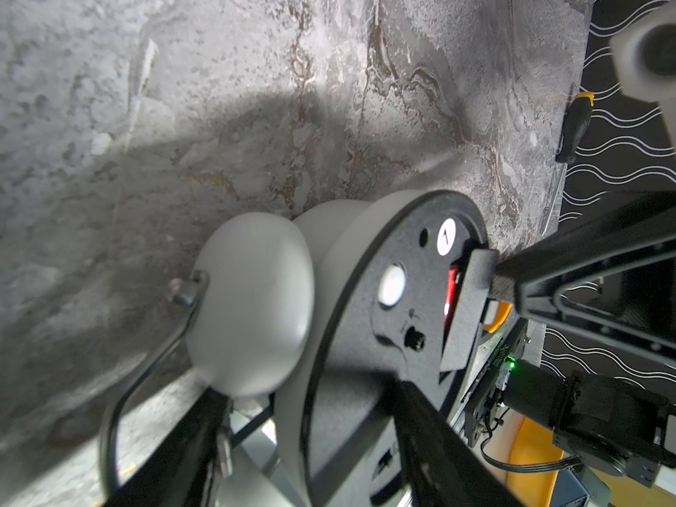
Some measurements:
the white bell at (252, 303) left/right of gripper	left
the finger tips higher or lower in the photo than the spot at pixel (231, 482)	higher
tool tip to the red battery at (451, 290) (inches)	2.6
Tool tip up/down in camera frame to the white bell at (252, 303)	up
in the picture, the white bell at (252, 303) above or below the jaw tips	above
